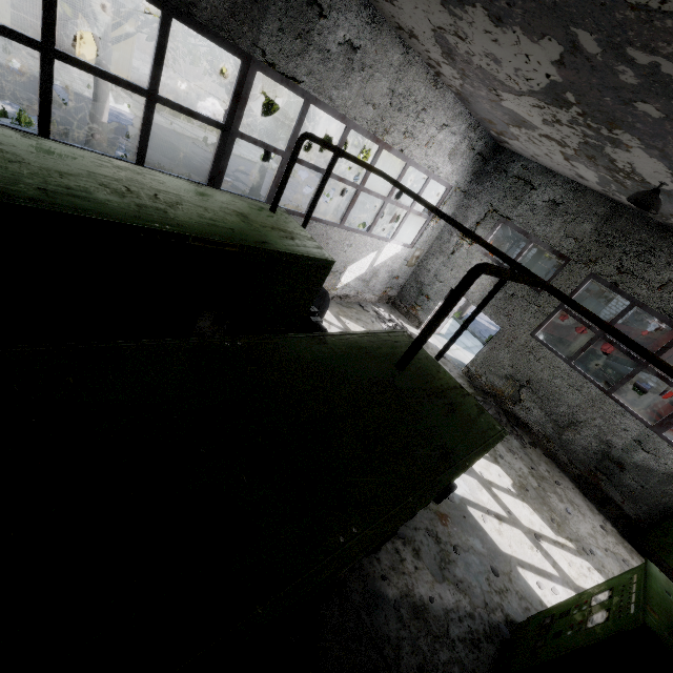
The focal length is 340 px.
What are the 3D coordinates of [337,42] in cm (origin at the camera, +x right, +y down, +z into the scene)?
(1, -568, 650)

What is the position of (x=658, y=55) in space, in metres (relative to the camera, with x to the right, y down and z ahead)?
(3.19, -2.79, 3.33)

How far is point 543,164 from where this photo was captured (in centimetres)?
1058

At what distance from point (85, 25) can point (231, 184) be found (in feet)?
44.8

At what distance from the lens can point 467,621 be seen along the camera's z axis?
532cm

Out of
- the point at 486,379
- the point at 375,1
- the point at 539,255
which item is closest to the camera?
the point at 375,1

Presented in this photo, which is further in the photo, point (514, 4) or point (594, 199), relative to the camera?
point (594, 199)

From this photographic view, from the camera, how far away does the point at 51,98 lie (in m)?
4.88

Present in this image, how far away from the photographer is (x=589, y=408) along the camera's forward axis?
10.1 meters

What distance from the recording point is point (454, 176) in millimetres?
11359

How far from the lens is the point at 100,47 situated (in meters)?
8.76

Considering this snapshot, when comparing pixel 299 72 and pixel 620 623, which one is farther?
pixel 299 72

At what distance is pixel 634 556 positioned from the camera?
350 inches

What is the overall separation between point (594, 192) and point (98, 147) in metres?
14.9

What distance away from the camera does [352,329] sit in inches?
440

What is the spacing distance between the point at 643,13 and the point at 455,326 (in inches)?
583

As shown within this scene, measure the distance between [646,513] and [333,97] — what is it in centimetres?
1341

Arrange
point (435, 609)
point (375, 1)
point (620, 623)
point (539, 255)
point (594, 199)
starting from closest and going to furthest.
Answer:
1. point (620, 623)
2. point (435, 609)
3. point (375, 1)
4. point (594, 199)
5. point (539, 255)

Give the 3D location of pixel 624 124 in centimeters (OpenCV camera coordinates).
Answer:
(434, -320, 508)

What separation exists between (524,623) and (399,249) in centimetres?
1053

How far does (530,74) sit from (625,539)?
38.1 feet

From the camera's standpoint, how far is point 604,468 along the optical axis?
9938 millimetres

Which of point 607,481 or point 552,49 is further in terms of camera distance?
point 607,481
